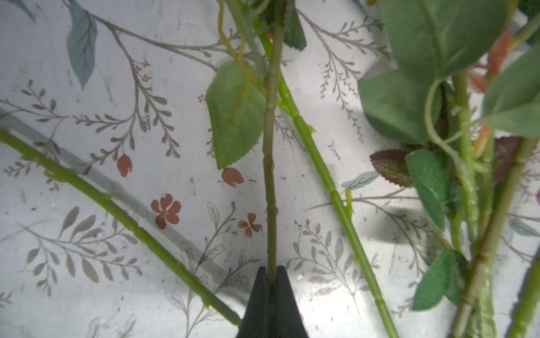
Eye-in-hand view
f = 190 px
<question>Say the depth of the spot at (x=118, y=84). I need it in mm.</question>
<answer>98 mm.</answer>
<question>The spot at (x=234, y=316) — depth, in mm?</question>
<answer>99 mm.</answer>
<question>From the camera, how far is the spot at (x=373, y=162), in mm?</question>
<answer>102 mm.</answer>
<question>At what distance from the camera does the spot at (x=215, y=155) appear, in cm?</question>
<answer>10.1 cm.</answer>
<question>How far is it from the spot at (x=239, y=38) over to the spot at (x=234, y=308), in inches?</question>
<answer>5.3 in.</answer>
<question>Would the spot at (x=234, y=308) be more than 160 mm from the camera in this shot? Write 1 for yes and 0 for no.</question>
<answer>0</answer>
